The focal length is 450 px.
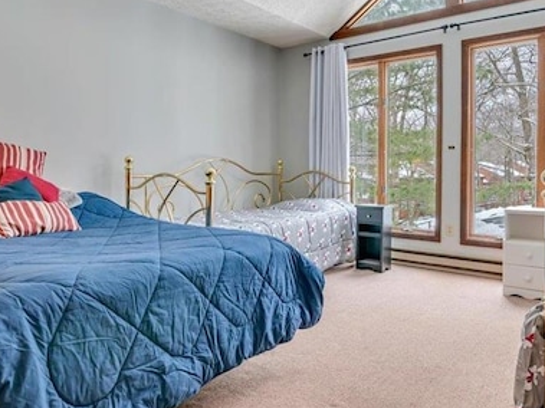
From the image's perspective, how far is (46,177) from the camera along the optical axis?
10.6 feet

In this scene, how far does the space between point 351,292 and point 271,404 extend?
66.7 inches

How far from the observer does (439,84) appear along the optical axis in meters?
4.16

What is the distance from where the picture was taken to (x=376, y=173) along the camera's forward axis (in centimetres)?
473

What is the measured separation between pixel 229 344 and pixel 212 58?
327 cm

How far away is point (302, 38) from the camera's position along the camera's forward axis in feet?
15.7

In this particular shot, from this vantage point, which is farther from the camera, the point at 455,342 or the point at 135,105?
the point at 135,105

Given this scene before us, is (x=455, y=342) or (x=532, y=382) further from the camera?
(x=455, y=342)

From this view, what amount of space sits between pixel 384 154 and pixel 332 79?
95 cm

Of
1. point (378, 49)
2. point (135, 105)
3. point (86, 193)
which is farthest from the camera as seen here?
point (378, 49)

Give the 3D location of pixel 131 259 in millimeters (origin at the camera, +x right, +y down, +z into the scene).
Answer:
(-526, 202, 1727)

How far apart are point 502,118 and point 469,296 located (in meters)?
1.64

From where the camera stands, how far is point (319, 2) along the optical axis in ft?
13.7

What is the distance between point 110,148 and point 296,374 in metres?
2.36

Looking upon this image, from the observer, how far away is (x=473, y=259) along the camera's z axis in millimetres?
4084

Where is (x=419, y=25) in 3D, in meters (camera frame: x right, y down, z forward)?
(1.42, -1.73, 4.22)

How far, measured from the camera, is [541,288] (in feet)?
10.8

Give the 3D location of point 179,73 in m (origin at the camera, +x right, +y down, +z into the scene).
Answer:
(-0.86, -1.20, 4.08)

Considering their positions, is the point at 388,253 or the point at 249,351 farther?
the point at 388,253

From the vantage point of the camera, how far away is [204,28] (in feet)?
14.0

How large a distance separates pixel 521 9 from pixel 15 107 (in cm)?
403

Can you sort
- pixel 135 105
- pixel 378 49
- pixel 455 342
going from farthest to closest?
1. pixel 378 49
2. pixel 135 105
3. pixel 455 342

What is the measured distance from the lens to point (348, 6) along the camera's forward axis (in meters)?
4.43
